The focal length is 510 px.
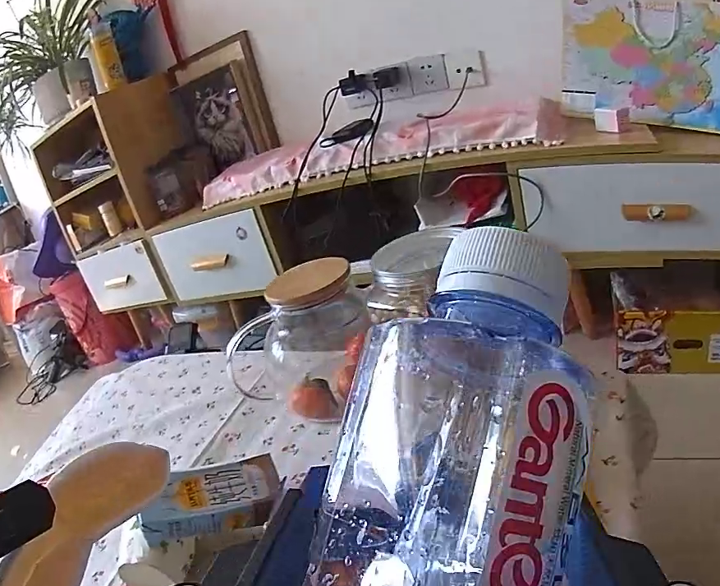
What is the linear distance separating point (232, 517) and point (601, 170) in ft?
2.508

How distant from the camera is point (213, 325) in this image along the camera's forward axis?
1371 millimetres

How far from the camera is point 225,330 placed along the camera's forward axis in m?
1.369

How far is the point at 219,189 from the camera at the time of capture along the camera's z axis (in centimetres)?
119.6

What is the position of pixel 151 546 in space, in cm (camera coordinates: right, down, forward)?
(-16.8, 18.4, 33.0)

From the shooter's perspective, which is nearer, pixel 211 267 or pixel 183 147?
pixel 211 267

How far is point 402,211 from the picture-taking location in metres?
1.107

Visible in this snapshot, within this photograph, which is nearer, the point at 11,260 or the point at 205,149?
the point at 205,149

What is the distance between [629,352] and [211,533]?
781 mm

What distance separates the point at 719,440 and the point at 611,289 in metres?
0.376

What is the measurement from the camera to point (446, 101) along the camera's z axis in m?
1.112

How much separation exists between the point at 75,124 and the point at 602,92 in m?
1.374

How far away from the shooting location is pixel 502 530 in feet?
0.259

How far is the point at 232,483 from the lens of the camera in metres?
0.370

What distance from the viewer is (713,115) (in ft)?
2.499

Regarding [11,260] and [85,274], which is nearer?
[85,274]

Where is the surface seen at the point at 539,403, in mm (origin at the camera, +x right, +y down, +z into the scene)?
(33, 20, 87)
